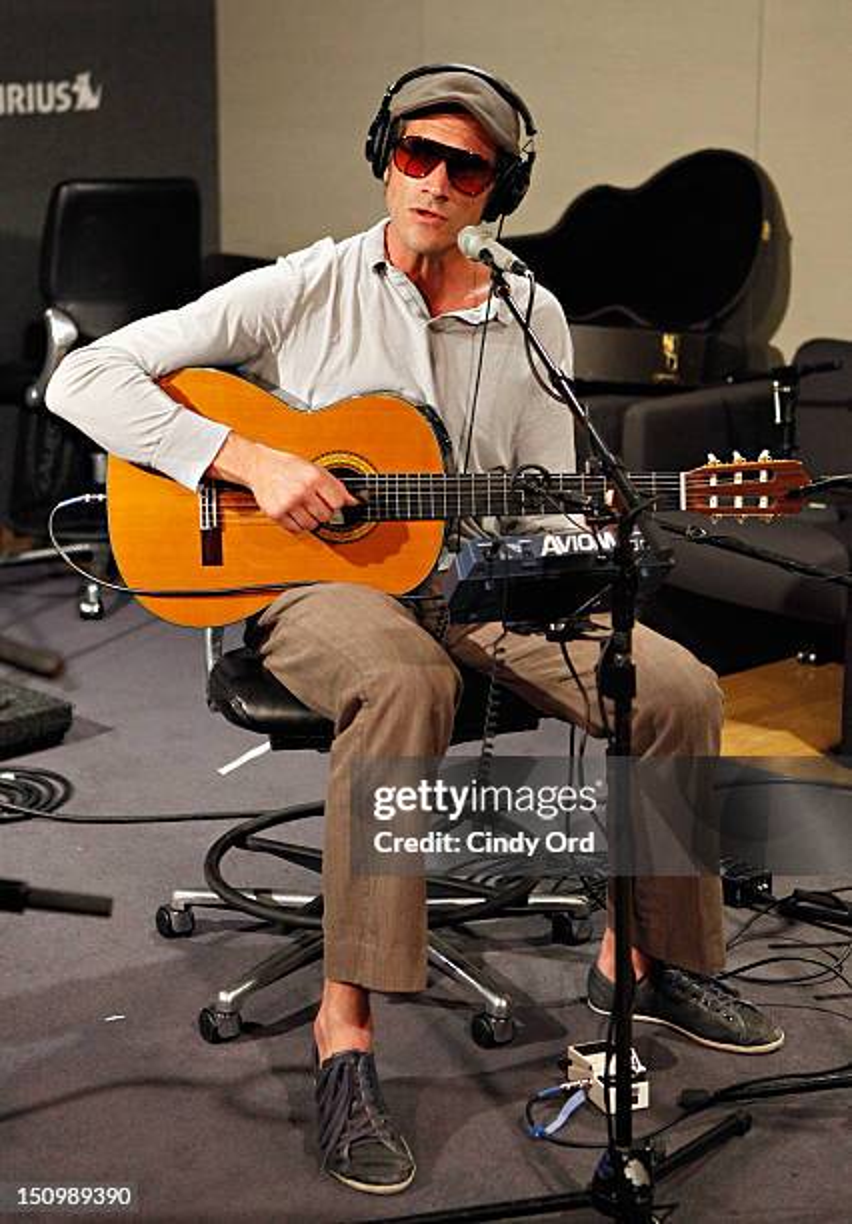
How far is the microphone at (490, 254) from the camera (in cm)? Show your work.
Edges: (466, 226), (524, 277)
Actual span across the line of sight ≈ 9.4 cm
Apparent span = √((524 - 466)² + (277 - 226)²) = 77 px
Focal length ≈ 1740 px
Distance = focal length · actual span / apparent span = 1740 · 9.4 / 77 = 212.4 cm
